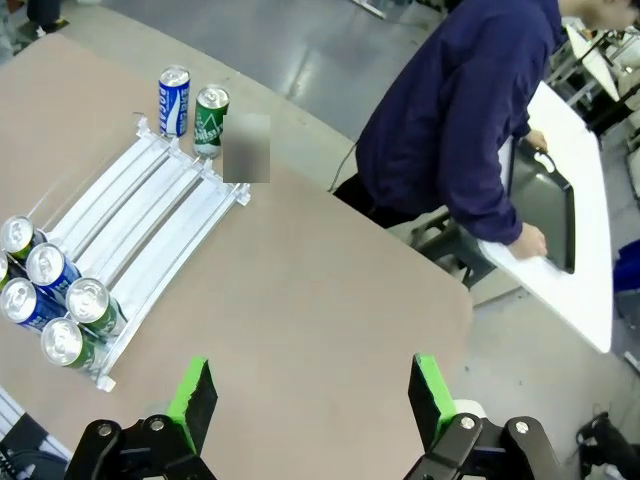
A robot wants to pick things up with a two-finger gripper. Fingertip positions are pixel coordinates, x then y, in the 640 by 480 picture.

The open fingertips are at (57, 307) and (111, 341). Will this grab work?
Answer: Yes

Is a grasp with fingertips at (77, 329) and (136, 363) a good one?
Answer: No

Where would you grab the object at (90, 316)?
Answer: [[50, 317], [77, 382]]

